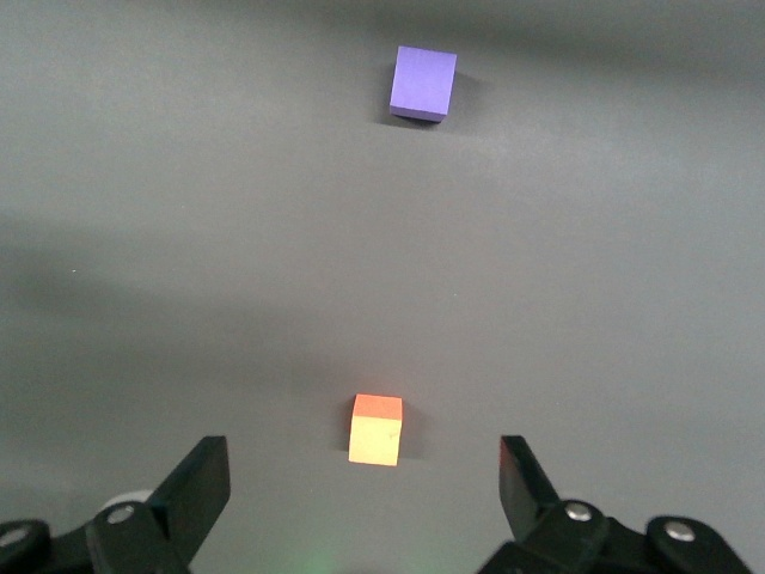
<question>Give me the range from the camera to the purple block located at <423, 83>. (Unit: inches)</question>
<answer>18.8 inches</answer>
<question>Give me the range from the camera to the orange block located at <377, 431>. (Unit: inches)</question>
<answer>21.9 inches</answer>
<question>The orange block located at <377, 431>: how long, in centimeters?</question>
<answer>8.7 centimeters</answer>
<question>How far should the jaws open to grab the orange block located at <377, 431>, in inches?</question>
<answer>2.4 inches</answer>
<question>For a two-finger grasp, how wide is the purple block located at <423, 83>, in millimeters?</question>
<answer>62 millimeters</answer>
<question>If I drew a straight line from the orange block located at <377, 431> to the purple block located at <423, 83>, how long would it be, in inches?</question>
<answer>15.6 inches</answer>
